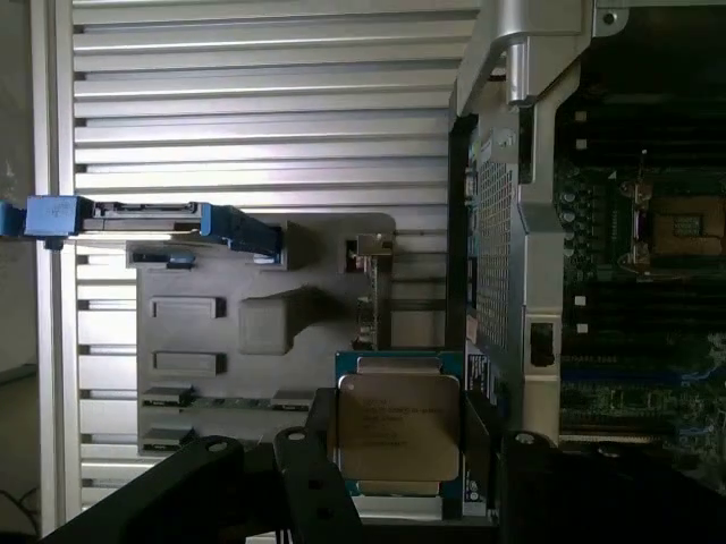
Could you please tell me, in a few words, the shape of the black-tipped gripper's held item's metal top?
Square with rounded corners
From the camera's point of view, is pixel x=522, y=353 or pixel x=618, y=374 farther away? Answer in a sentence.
I'd go with pixel x=618, y=374.
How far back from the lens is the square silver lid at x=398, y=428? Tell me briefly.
Maybe 0.140m.
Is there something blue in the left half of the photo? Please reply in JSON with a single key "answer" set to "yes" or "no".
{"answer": "yes"}
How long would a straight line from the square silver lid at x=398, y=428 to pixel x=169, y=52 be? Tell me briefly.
About 0.384m.
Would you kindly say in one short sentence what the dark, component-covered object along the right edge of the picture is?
It is a computer motherboard in a metal chassis.
